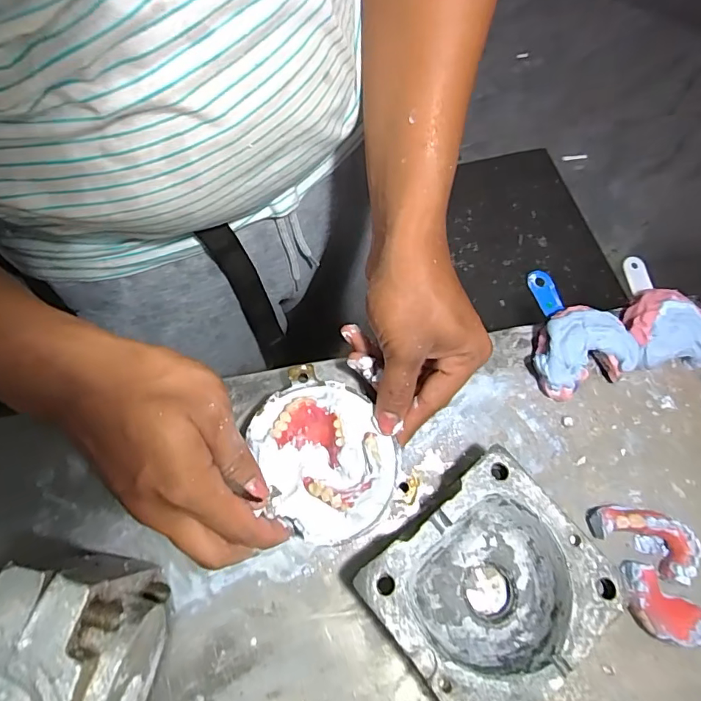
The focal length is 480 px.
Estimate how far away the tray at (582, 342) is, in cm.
38.5
